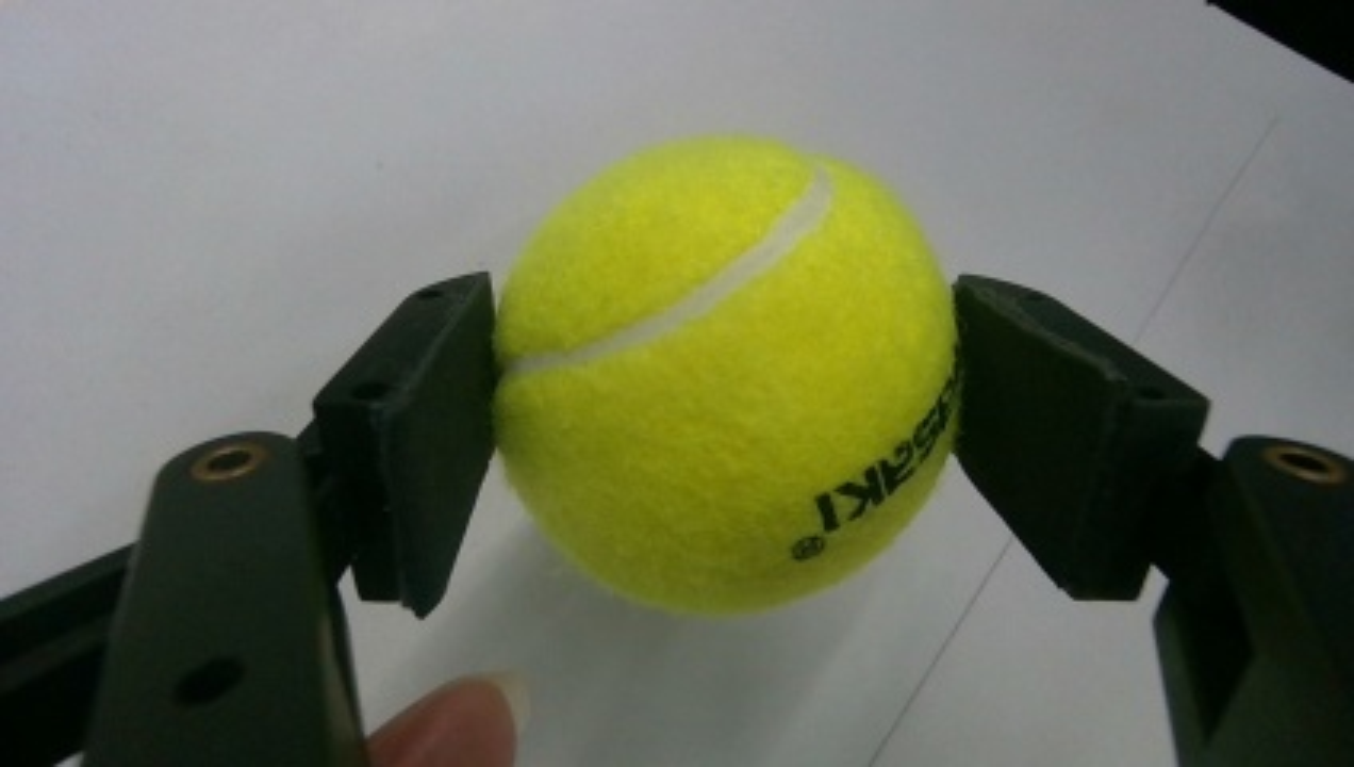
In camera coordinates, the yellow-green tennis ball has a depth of 6.7 cm.
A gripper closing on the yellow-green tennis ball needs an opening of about 5.3 cm.
